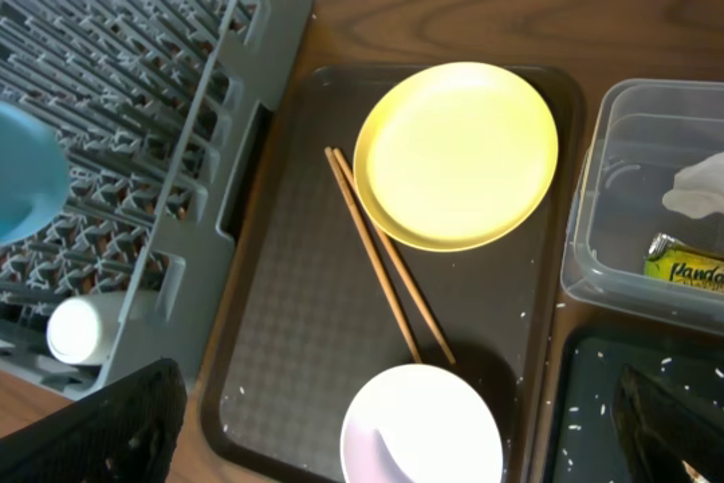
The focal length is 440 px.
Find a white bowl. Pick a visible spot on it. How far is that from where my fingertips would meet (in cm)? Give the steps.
Where the fingertips would meet: pixel (392, 399), depth ≈ 9.5 cm
White bowl: pixel (424, 430), depth ≈ 34.5 cm
Ahead = object depth − fingertip depth = 34.5 − 9.5 = 25.0 cm
Right of the fingertips ≈ 2.5 cm
Down from the fingertips ≈ 11.7 cm
Straight-line distance = √(ahead² + right² + down²) = √(25.0² + 2.5² + 11.7²) = 27.7 cm
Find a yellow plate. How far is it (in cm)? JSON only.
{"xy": [457, 153], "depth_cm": 41.0}
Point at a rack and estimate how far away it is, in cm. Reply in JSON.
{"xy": [144, 121], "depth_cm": 51.9}
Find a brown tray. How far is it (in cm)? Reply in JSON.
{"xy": [290, 309], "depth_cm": 42.3}
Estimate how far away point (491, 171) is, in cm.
39.5
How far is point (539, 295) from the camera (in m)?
0.36
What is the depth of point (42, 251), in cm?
52.1
